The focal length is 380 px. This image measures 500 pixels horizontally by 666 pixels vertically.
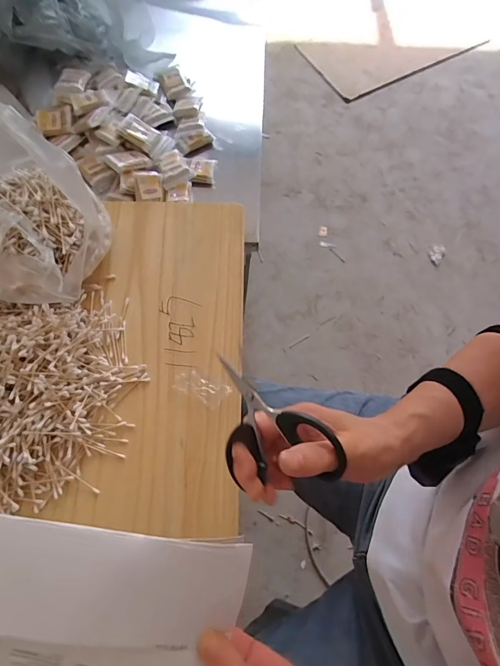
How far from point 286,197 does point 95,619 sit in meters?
1.272

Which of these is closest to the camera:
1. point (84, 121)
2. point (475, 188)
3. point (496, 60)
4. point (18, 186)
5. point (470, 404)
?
point (470, 404)

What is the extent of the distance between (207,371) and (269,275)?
0.671m

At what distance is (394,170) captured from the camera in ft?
4.348

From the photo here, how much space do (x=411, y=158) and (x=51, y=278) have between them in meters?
1.287

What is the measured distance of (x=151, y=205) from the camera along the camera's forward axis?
0.674m

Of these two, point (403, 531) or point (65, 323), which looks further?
point (65, 323)

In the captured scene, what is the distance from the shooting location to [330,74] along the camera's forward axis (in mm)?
1468

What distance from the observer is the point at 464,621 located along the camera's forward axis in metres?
0.269

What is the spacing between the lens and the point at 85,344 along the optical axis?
55.4 cm

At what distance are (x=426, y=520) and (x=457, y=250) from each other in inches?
41.69

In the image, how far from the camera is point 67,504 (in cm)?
49.4

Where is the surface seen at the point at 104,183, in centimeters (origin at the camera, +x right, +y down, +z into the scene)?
(-28.3, -29.1, 73.4)

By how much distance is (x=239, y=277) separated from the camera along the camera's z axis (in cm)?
65.0

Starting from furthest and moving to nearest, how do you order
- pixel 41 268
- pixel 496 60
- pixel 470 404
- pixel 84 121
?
pixel 496 60 > pixel 84 121 > pixel 41 268 > pixel 470 404

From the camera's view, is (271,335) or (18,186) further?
(271,335)

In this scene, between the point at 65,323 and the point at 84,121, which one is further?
the point at 84,121

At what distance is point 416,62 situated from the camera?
4.846 ft

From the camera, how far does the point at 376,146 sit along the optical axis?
132.4 centimetres

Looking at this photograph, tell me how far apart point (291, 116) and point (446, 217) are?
0.698 m

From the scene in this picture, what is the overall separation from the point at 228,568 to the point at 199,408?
1.049ft

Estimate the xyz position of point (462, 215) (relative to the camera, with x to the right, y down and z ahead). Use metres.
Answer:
(0.685, -0.379, 1.218)

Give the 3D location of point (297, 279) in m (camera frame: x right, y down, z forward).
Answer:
(0.149, -0.168, 1.185)
